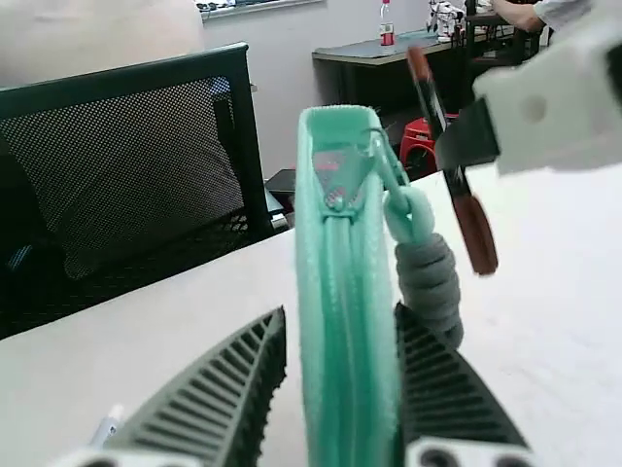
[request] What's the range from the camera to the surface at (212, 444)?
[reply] 8.4 centimetres or so.
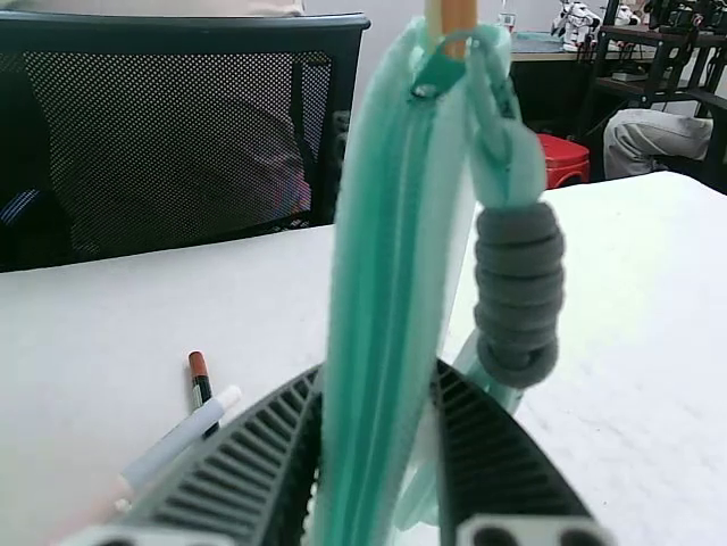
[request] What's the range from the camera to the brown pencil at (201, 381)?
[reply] 34.5 centimetres or so.
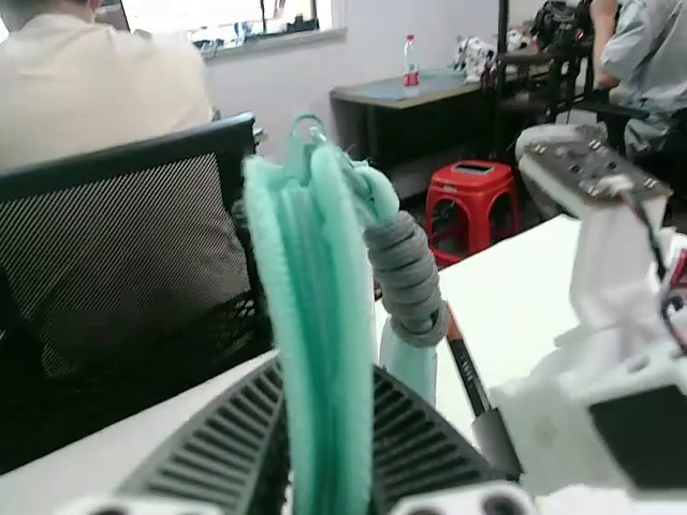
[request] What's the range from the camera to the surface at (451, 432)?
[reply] 9.5 centimetres or so.
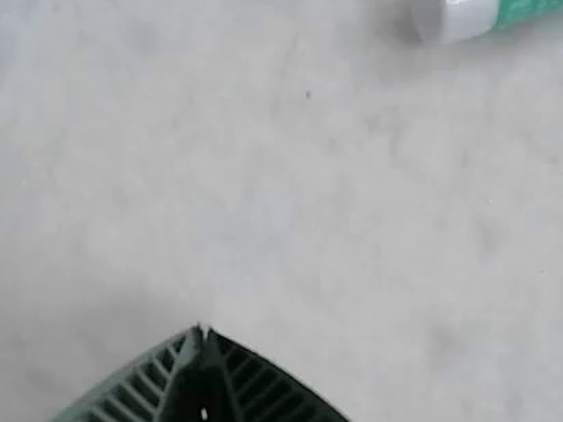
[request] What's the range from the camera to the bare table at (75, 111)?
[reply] 14.6 centimetres or so.
